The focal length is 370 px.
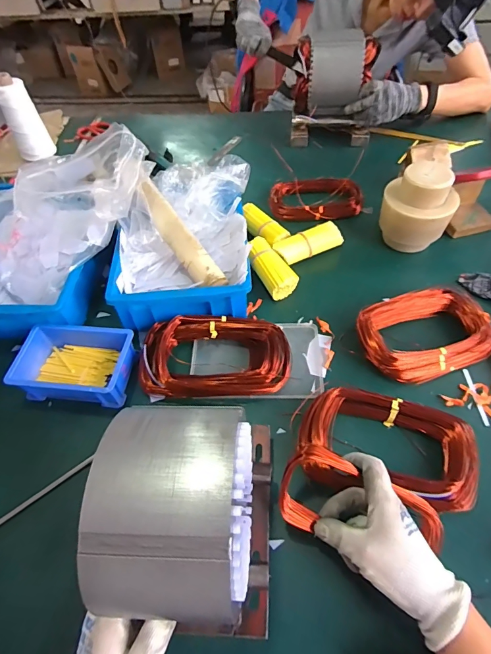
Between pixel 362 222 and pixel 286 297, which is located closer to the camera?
pixel 286 297

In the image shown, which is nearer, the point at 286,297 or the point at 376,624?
the point at 376,624

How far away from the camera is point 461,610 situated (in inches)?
11.42

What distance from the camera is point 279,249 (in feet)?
2.021

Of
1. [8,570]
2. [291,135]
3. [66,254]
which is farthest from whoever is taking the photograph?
[291,135]

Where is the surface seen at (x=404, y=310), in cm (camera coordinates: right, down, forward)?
(23.3, -2.4, 54.2)

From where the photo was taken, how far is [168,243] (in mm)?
559

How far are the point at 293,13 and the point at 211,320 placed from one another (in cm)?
129.2

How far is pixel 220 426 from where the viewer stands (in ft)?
0.905

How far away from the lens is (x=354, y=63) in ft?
2.537

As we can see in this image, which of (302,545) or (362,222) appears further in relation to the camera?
(362,222)

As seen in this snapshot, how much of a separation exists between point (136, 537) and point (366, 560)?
8.17 inches

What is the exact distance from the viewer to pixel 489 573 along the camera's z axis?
0.376 m

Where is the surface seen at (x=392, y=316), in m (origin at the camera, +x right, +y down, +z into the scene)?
(0.215, -0.016, 0.541)

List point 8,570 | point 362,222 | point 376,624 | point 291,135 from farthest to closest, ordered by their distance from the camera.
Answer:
1. point 291,135
2. point 362,222
3. point 8,570
4. point 376,624

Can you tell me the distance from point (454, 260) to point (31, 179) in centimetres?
73.3

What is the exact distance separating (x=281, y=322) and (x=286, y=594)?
338 millimetres

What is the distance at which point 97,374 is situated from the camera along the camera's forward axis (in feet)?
1.695

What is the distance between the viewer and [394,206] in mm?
594

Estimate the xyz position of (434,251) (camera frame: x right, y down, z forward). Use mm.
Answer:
(338, -135, 662)

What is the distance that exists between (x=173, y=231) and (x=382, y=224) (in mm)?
352

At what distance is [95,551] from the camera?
0.792ft

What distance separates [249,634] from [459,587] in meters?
0.185
